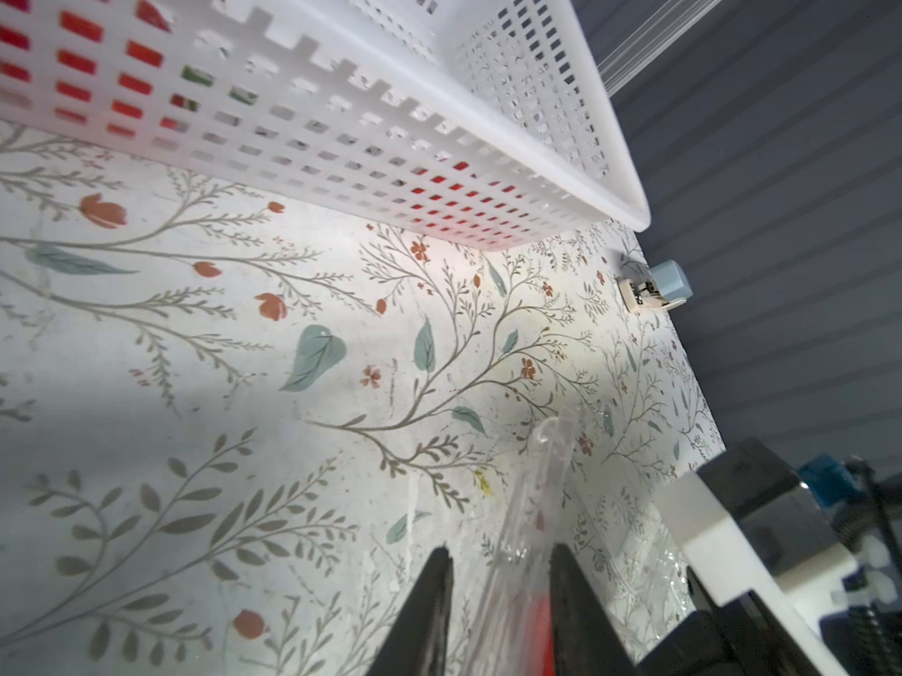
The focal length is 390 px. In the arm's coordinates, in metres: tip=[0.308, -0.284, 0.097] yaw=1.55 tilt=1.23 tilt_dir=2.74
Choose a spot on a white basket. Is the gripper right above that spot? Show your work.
White basket: at (477, 156)
Spot straight below the gripper: (341, 585)
Error right in the picture ≈ -0.020 m, after correcting for the viewing angle (in raw pixels, the point is right of the landing spot)
Error up in the picture ≈ 0.132 m
Picture right, in the arm's axes = (cos(yaw), sin(yaw)) = (cos(1.55), sin(1.55)) = (0.021, 1.000)
Picture up, in the arm's axes = (-sin(yaw), cos(yaw)) = (-1.000, 0.021)
Move = error right × picture right + error up × picture up = -0.020 × (0.021, 1.000) + 0.132 × (-1.000, 0.021) = (-0.132, -0.017) m
New position = tip + move = (0.308, -0.284) + (-0.132, -0.017) = (0.176, -0.301) m
Length of the move = √((-0.132)² + (-0.017)²) = 0.133 m
Lined up (within 0.02 m)? 0.133 ≥ 0.02, so no
